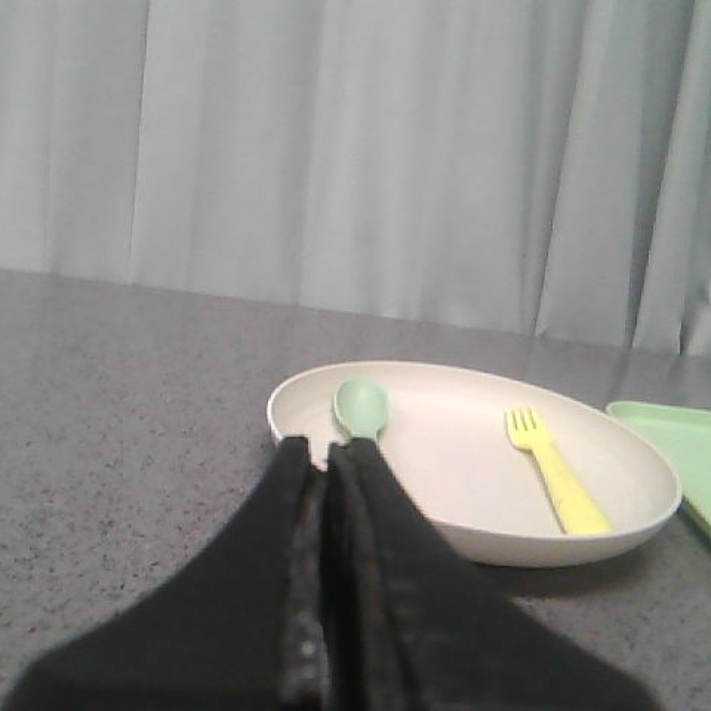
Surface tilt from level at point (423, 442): 4 degrees
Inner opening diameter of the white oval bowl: 21.3 cm
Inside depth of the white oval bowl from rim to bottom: 2.7 cm
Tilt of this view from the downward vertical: 74 degrees
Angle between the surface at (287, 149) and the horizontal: 89 degrees
